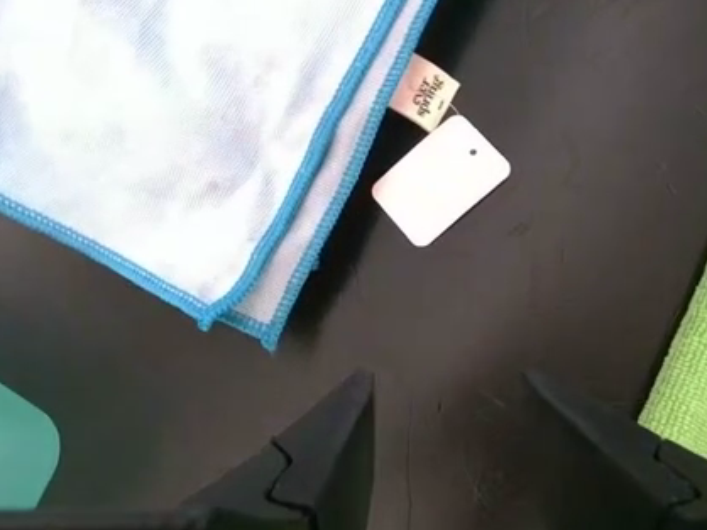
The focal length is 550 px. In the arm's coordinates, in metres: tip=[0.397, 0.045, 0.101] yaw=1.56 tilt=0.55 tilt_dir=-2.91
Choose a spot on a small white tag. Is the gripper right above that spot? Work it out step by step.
Small white tag: pixel (427, 87)
Spot straight below the gripper: (468, 400)
Gap right in the image ≈ -0.013 m
Gap up in the image ≈ 0.129 m
Image right, in the arm's axes = (cos(yaw), sin(yaw)) = (cos(1.56), sin(1.56)) = (0.011, 1.000)
Image up, in the arm's axes = (-sin(yaw), cos(yaw)) = (-1.000, 0.011)
Move = gap right × image right + gap up × image up = -0.013 × (0.011, 1.000) + 0.129 × (-1.000, 0.011) = (-0.129, -0.012) m
Goal = tip + move = (0.397, 0.045) + (-0.129, -0.012) = (0.268, 0.033) m
Distance to move = √((-0.129)² + (-0.012)²) = 0.130 m
Lined up (within 0.02 m)? 0.130 ≥ 0.02, so no
